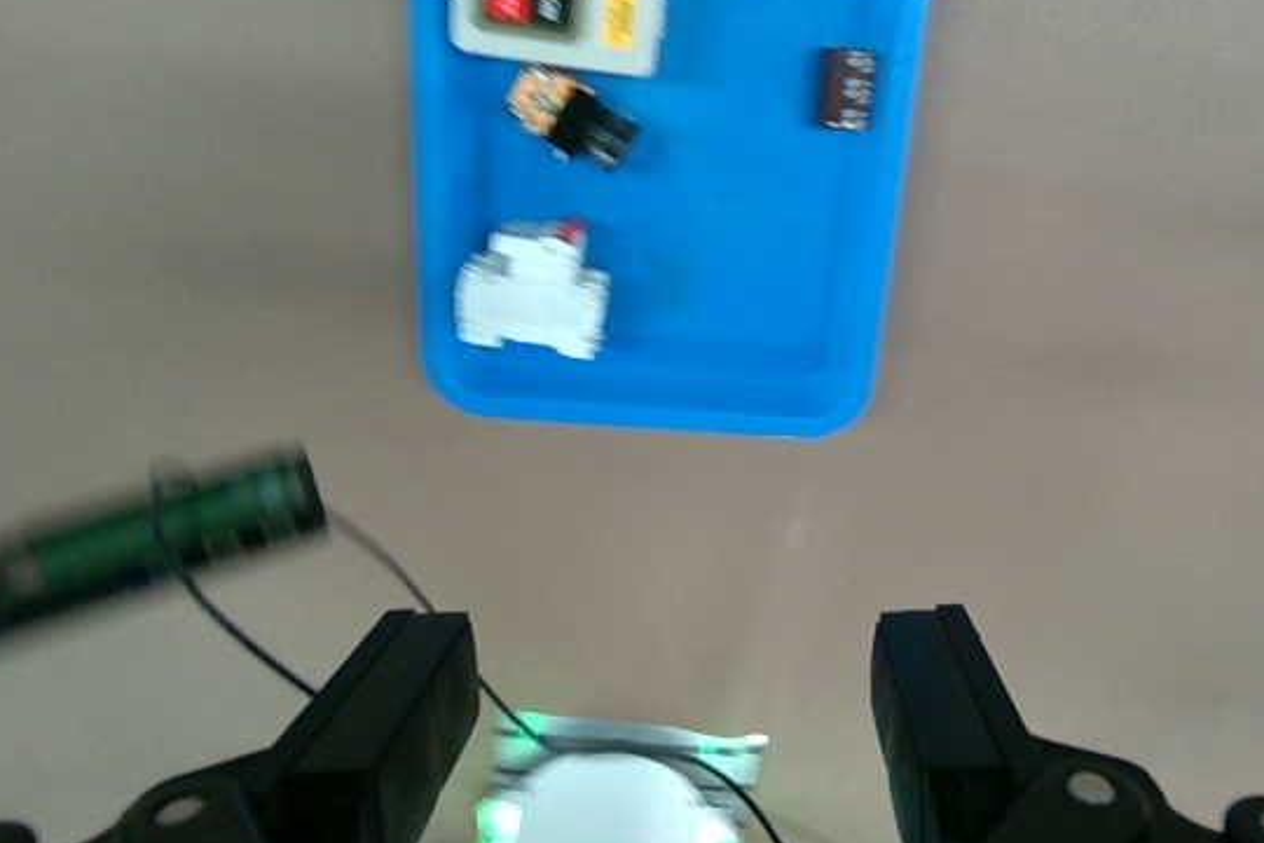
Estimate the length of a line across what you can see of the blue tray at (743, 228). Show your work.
Real size ≈ 26.6 cm
Opposite edges: (415, 97), (906, 143)
Size in the image = √((906 − 415)² + (143 − 97)²) = 493 px
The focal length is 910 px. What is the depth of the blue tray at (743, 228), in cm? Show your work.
Depth = focal length × real size ÷ size in the image = 910 × 26.6 ÷ 493 = 49.1 cm
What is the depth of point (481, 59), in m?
0.495
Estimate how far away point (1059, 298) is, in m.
0.558
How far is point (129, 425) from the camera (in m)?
0.572
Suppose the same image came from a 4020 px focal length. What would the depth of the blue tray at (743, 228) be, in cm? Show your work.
Depth = focal length × real size ÷ size in the image = 4020 × 26.6 ÷ 493 = 216.9 cm
